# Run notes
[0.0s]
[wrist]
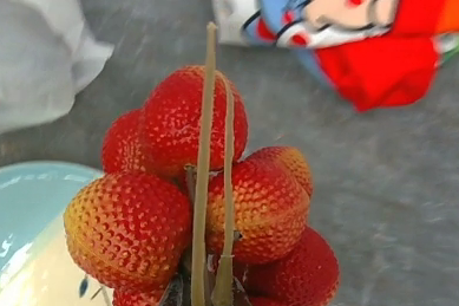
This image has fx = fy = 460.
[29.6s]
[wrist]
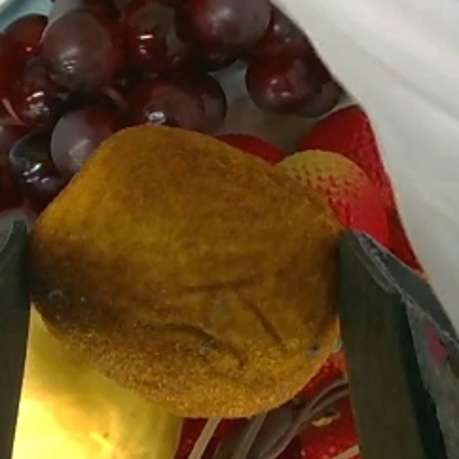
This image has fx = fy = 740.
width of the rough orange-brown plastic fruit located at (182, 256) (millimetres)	58
